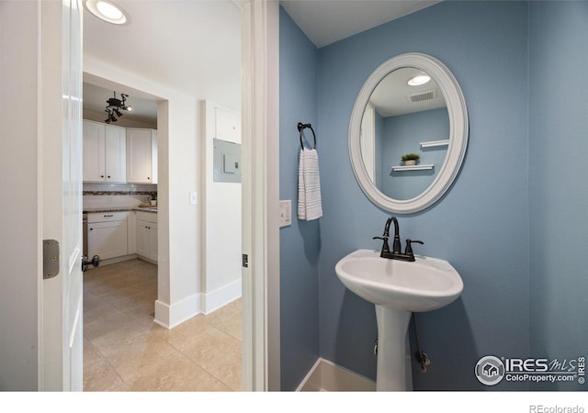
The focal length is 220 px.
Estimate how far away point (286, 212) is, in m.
1.174
